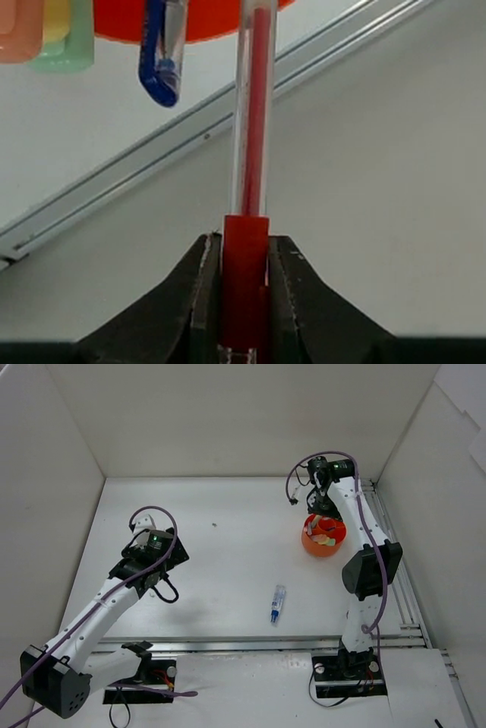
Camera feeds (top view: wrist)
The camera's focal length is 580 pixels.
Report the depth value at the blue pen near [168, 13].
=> 0.166 m.
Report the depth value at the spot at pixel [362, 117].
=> 0.504 m.
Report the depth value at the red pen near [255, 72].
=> 0.127 m.
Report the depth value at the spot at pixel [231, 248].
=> 0.121 m.
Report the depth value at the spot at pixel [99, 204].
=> 0.514 m.
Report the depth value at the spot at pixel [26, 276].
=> 0.578 m.
